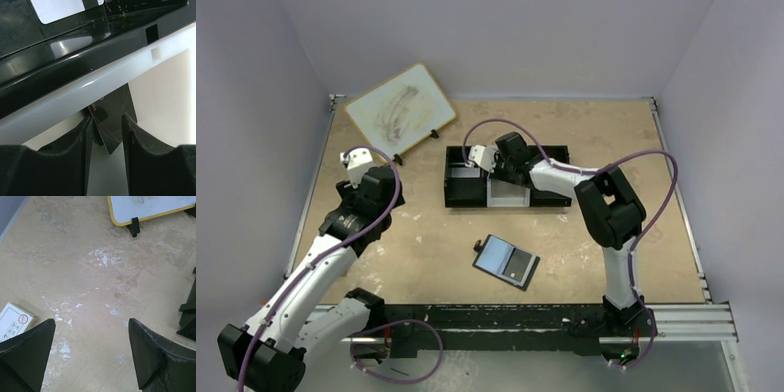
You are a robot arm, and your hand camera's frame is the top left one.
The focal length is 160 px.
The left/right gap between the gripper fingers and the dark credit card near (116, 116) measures 0.009 m to the right.
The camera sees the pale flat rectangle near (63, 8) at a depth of 0.114 m.
